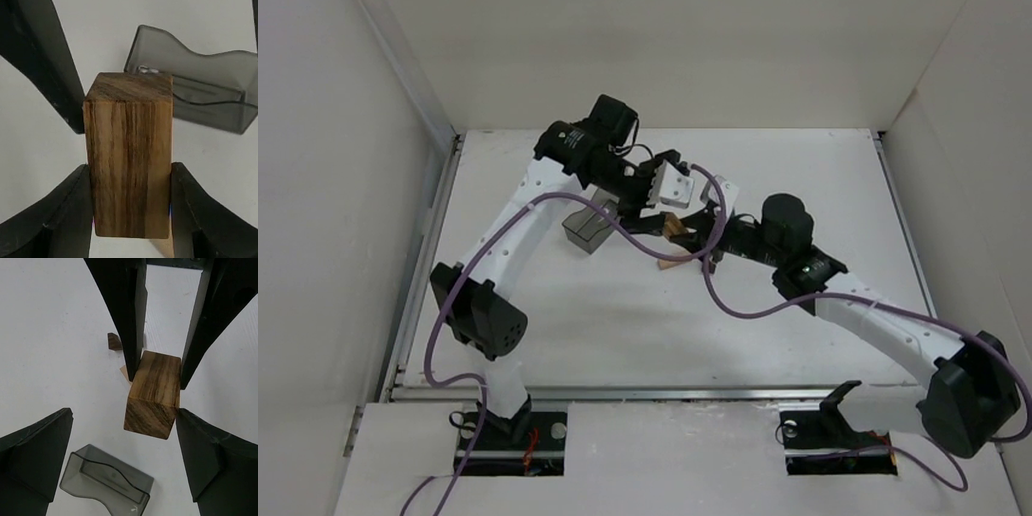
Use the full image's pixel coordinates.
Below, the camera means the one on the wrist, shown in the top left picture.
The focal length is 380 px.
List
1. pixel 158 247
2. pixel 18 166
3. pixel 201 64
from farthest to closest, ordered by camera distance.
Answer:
pixel 201 64 → pixel 18 166 → pixel 158 247

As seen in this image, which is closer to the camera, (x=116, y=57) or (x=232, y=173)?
(x=232, y=173)

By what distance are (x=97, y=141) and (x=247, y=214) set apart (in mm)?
315

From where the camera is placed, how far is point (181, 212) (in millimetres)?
108

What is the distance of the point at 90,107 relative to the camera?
0.411ft

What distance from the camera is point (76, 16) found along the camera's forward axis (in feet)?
1.746

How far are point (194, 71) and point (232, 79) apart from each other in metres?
0.051

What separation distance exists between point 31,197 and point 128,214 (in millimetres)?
269

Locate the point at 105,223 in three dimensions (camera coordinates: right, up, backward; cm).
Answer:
(-0.9, -3.7, -14.7)

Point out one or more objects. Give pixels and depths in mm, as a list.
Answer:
- dark wood block (129, 155): 132 mm

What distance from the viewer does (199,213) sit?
92 millimetres

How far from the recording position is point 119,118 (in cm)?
12.6

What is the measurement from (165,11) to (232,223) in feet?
1.673

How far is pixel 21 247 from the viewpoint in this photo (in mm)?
71

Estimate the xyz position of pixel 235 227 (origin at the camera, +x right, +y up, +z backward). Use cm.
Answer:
(2.4, -2.2, -8.3)

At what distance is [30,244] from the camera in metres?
0.074

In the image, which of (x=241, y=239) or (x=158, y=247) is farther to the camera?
(x=158, y=247)

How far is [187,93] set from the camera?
0.477m
